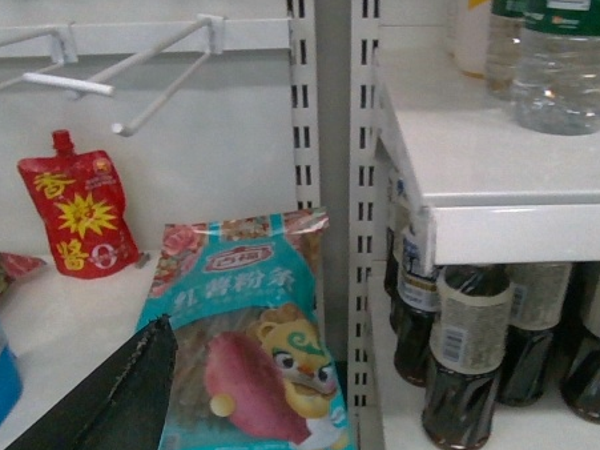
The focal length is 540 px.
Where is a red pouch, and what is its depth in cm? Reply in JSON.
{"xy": [73, 188], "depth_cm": 58.5}
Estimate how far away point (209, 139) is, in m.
0.623
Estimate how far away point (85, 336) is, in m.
0.543
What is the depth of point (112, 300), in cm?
59.5
